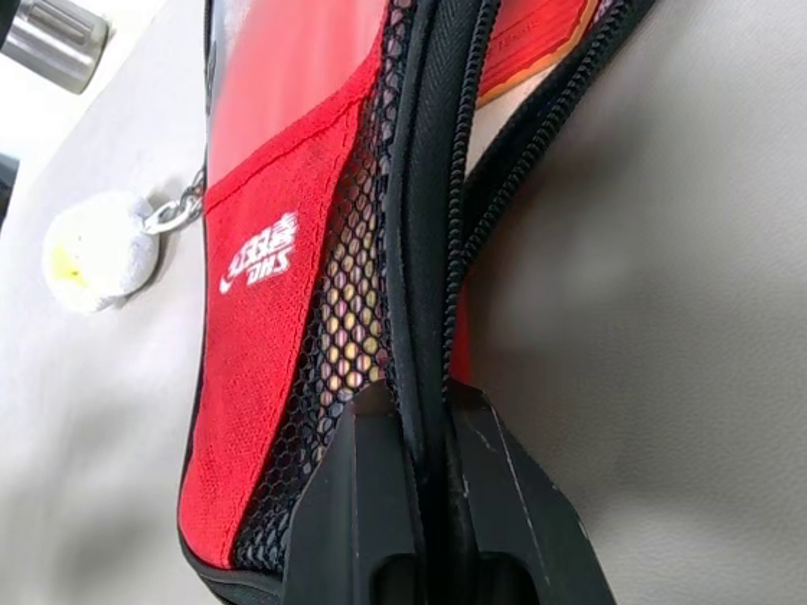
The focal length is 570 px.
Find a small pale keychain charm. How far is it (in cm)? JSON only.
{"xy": [103, 249], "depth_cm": 28.5}
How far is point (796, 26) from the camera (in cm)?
10.7
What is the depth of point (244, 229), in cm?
16.3
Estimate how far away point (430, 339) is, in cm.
7.9
